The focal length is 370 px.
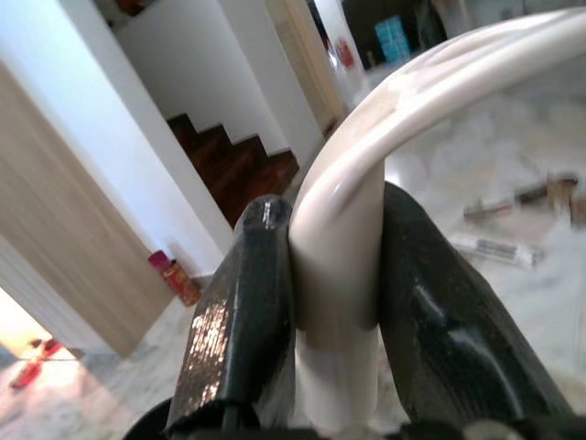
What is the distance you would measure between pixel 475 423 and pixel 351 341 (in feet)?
0.110

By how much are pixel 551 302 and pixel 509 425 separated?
3.431 feet

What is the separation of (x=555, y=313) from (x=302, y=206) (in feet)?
3.530

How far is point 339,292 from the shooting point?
0.242 feet

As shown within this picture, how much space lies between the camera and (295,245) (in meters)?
0.071

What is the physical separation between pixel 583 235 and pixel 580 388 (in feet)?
1.427

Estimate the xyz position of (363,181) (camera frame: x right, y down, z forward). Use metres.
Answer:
(0.012, -0.006, 0.062)

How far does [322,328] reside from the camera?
0.261ft

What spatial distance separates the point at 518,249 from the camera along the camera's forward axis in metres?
1.063

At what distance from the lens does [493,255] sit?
1.068 meters

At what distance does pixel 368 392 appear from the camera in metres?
0.095

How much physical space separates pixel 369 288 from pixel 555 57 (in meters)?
0.060

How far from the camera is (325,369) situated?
0.086 meters

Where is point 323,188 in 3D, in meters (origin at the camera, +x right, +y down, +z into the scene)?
(0.005, -0.004, 0.063)

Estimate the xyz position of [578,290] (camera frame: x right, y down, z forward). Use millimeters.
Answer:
(711, 188, 916)

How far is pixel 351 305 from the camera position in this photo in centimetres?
7.6

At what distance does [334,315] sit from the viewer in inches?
3.03
